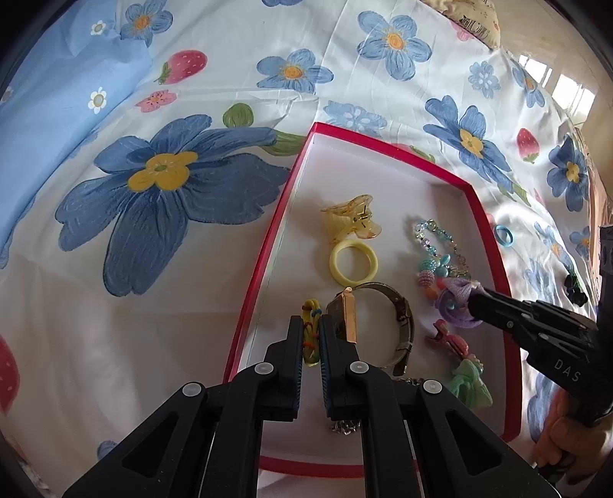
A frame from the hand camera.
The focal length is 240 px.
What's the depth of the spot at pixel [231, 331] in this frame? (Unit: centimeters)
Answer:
about 13.8 cm
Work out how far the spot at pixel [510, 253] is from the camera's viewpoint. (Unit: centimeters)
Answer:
about 24.7 cm
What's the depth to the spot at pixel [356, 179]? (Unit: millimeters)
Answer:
about 223 mm
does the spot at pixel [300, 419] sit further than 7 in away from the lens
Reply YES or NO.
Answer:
NO
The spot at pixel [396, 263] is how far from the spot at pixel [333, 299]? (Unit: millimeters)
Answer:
about 63 mm
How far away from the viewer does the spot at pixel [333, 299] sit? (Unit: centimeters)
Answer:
about 15.3 cm
